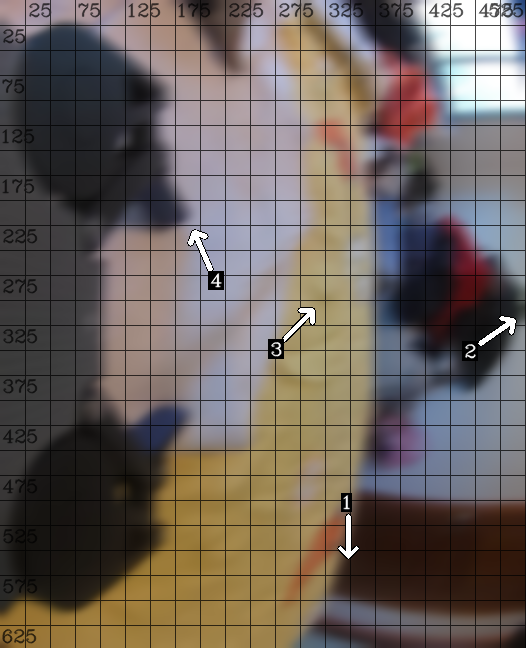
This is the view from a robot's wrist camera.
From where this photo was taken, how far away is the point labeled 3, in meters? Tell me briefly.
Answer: Estimated at 0.29m.
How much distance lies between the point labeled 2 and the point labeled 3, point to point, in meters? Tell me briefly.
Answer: About 1.71m apart.
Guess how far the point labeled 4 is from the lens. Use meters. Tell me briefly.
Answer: Depth: 0.16m.
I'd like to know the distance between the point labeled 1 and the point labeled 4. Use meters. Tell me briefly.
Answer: Close to 2.30m.
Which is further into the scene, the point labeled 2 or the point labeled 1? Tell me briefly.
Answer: Looks like the point labeled 1.
